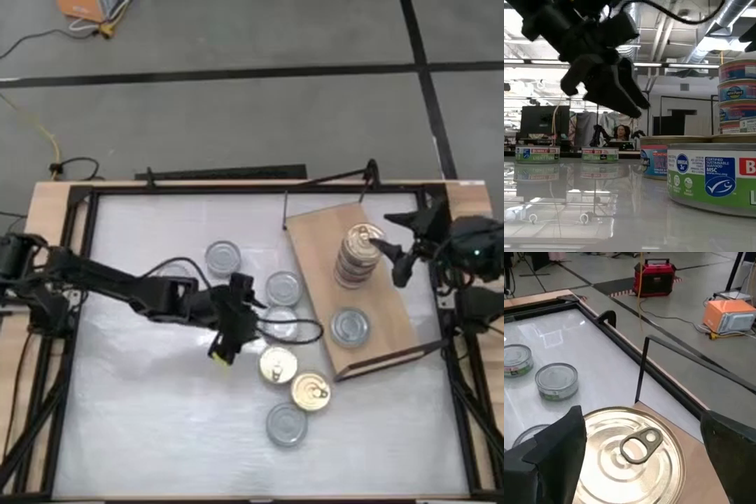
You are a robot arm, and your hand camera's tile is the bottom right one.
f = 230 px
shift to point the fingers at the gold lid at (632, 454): Left by 5 millimetres, then down by 43 millimetres
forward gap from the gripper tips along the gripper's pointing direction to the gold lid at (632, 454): 27 millimetres
